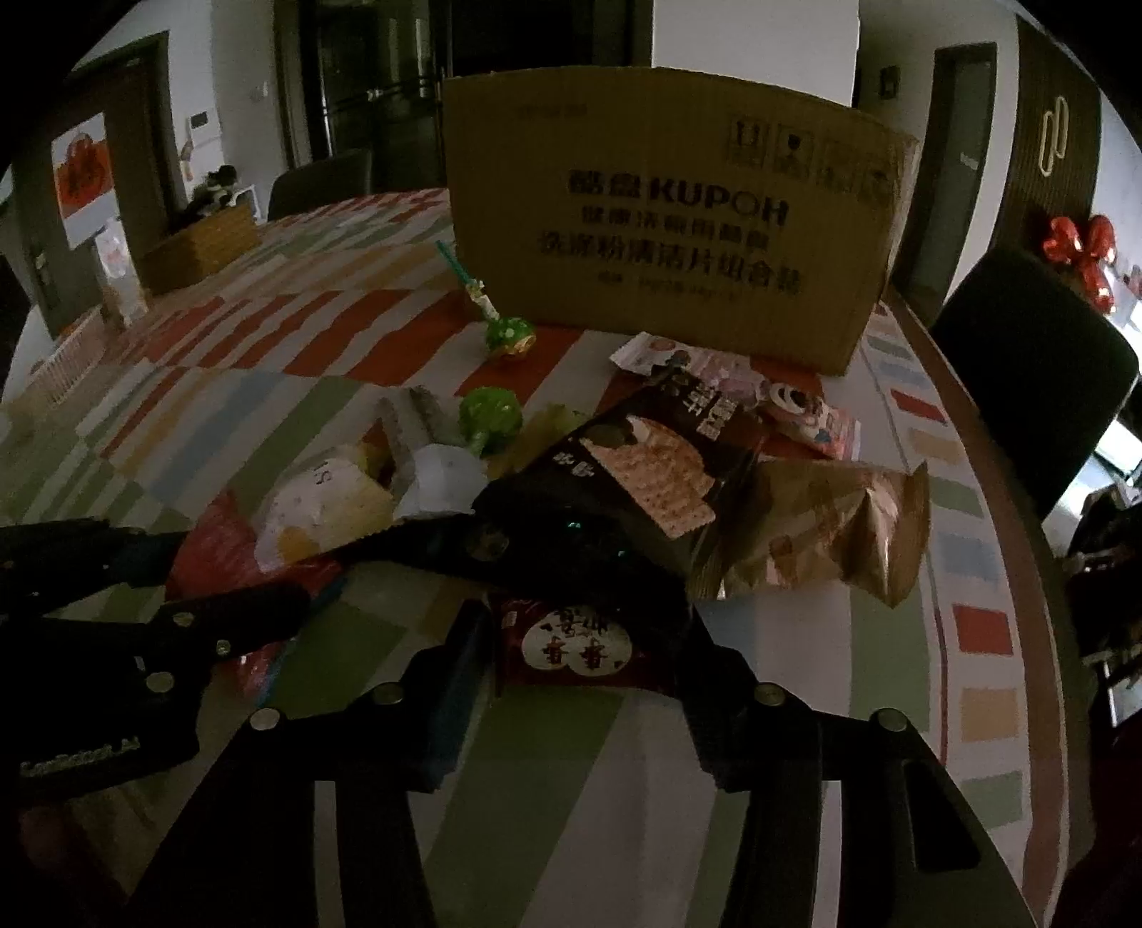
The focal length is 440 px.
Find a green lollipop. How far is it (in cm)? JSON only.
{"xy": [489, 410], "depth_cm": 16.4}
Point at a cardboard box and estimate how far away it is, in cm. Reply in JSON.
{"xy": [711, 210], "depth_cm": 16.7}
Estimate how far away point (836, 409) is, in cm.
18.9
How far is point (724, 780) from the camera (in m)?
0.062
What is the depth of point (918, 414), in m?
0.202
